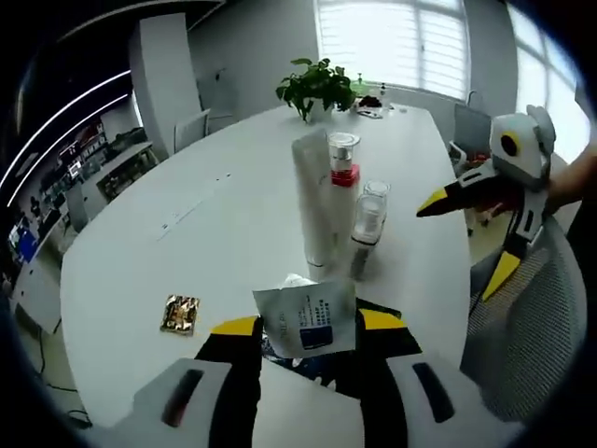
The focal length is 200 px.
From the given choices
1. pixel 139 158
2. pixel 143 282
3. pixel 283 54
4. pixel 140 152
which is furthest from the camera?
pixel 139 158

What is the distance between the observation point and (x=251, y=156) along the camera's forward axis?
2.011 feet

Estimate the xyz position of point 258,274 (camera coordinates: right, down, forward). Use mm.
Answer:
(-64, 76, 277)

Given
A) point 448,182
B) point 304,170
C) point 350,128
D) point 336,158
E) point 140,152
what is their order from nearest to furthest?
point 304,170, point 336,158, point 448,182, point 350,128, point 140,152

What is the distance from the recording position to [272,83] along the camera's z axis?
7.217 feet

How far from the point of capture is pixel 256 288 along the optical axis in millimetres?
260

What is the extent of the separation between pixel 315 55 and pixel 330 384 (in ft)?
8.939

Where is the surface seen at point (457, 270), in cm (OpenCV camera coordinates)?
(24.5, 7.4, 23.4)

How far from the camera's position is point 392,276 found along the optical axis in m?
0.250

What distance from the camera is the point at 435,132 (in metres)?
0.756

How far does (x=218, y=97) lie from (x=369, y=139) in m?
3.147

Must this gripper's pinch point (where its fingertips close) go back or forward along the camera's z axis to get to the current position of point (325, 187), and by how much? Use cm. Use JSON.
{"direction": "forward", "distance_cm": 5.9}

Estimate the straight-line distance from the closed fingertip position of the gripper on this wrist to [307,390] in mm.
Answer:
133

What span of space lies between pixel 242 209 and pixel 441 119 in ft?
7.667

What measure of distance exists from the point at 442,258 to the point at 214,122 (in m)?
3.808

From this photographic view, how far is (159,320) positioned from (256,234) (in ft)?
0.752

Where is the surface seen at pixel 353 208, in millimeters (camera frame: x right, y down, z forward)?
(62, -18, 237)

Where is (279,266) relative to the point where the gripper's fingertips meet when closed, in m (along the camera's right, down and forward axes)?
(-0.032, 0.014, 0.161)

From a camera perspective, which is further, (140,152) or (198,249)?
(140,152)

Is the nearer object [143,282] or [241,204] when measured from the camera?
[143,282]

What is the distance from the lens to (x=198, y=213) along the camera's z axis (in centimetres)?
41.0

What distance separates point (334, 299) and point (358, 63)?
2.499 metres

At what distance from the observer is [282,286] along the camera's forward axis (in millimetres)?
261

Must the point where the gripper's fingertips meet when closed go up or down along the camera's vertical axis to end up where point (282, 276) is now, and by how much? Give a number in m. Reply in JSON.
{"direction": "down", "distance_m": 0.026}

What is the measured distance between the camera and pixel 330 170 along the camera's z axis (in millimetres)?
191

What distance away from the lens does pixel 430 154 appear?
0.542m

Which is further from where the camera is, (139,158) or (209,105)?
(209,105)
